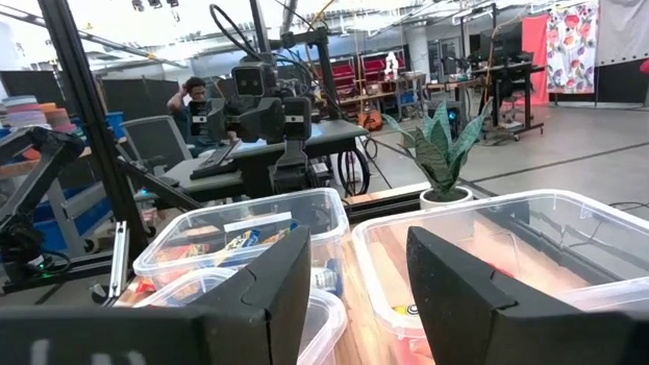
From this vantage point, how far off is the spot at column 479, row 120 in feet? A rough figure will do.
2 ft
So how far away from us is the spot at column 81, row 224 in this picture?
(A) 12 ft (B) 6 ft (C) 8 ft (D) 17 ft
(C) 8 ft
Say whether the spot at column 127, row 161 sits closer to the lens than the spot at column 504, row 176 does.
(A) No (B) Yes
(B) Yes
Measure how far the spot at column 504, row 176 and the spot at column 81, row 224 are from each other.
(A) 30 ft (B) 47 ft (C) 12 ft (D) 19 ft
(C) 12 ft
